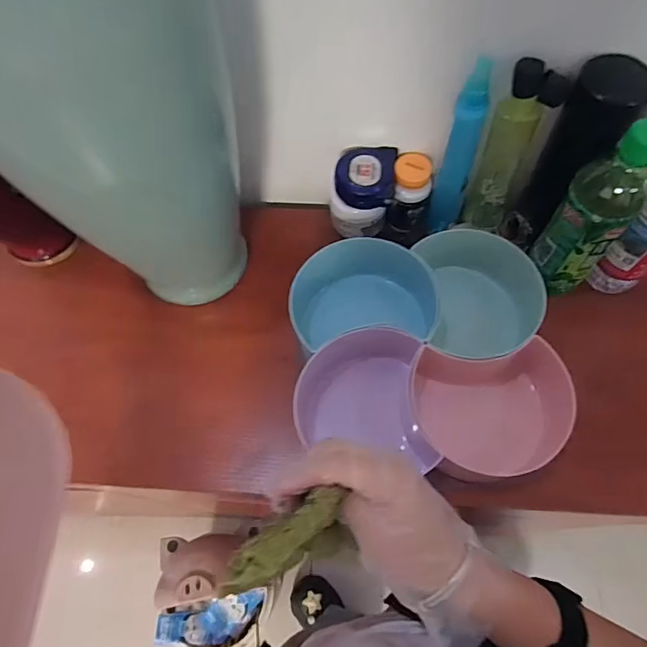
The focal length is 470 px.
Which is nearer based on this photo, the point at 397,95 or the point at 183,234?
the point at 183,234

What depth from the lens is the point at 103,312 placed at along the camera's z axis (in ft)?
2.001

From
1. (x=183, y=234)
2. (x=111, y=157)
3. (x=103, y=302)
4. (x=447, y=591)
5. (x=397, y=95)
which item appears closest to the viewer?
(x=447, y=591)

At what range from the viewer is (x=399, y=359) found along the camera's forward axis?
492 millimetres

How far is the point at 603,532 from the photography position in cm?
123.5

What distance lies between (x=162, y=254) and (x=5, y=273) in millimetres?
265

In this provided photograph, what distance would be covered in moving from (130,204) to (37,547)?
28.6cm

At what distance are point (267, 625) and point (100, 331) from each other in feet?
2.620

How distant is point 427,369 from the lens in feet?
1.702

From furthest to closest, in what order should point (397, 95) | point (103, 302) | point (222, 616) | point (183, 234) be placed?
point (222, 616)
point (103, 302)
point (397, 95)
point (183, 234)

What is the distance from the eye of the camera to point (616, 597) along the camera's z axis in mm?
1227

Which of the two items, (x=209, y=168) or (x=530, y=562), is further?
(x=530, y=562)

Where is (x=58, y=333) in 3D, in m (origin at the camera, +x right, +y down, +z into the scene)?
(-0.333, 0.014, 0.612)

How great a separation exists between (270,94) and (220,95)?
0.501 ft

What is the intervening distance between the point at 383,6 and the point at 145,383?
1.536 feet

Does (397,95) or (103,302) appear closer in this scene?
(397,95)

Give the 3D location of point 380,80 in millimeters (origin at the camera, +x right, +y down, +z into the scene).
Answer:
(63, -264, 525)

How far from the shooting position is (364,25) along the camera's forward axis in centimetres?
49.8

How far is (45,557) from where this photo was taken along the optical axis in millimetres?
369

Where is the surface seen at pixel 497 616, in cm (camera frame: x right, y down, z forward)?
(10.8, 18.3, 28.2)

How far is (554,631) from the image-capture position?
0.288m

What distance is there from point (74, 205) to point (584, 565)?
1516 mm

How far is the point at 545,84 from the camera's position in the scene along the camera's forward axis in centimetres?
42.6
